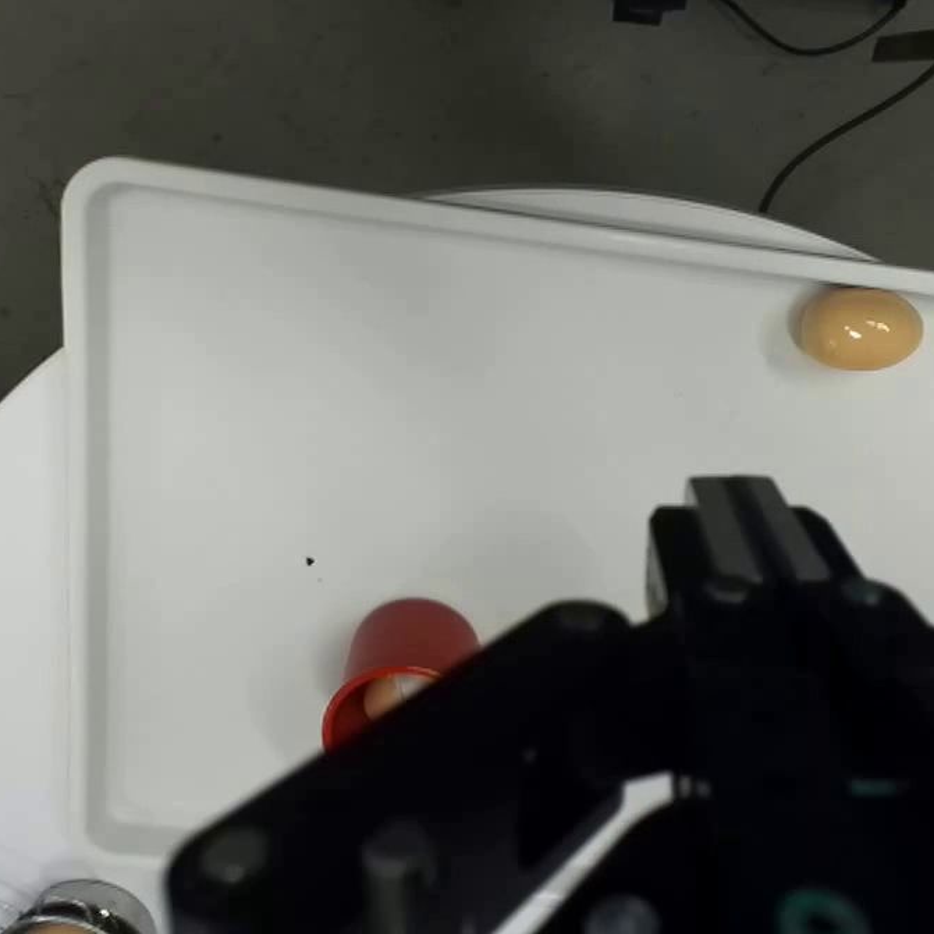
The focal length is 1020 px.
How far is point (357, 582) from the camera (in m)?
0.645
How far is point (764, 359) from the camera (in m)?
0.590
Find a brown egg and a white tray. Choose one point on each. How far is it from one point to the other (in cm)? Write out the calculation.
Brown egg: pixel (858, 323), depth ≈ 54.5 cm
White tray: pixel (407, 389), depth ≈ 59.6 cm
Offset in the image plane ≈ 24.9 cm
Depth offset = 59.6 - 54.5 = 5.1 cm
Total distance = √(offset in the image plane² + depth offset²) = √(24.9² + 5.1²) = 25.4 cm
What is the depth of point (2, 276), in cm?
140.9
